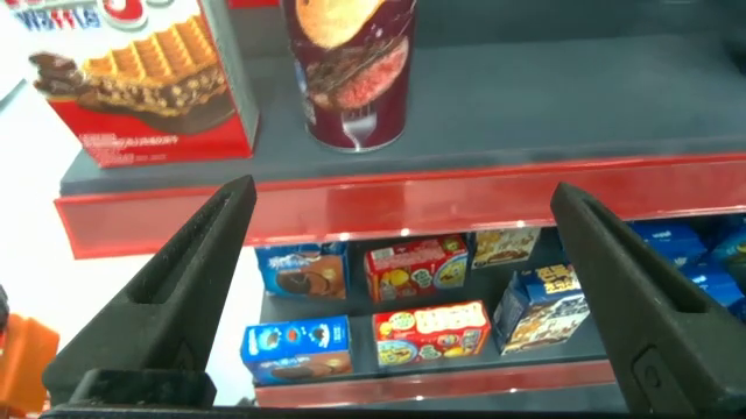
Query: Seen from the camera, which is farther off, the orange box at pixel [428, 333] or the waffle box at pixel [133, 71]?
Result: the orange box
Query: Can you estimate how long the orange box at pixel [428, 333] is?
Result: about 0.138 meters
Query: Find the depth of the maroon can.
Result: about 0.176 meters
Query: The waffle box at pixel [133, 71] and the maroon can at pixel [351, 34]: distance?
Result: about 0.105 meters
